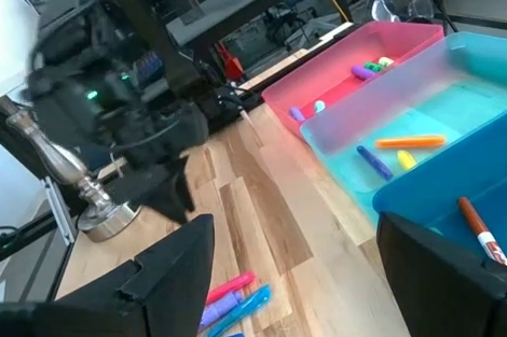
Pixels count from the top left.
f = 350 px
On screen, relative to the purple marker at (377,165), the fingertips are lower.
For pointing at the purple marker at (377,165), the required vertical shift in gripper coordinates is down.
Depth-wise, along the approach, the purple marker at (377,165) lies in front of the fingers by 31 cm.
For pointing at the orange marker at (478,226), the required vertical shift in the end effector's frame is down.
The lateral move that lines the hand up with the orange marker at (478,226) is 17 cm to the right.
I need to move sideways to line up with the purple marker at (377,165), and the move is 12 cm to the right.
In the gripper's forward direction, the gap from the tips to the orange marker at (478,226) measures 17 cm.
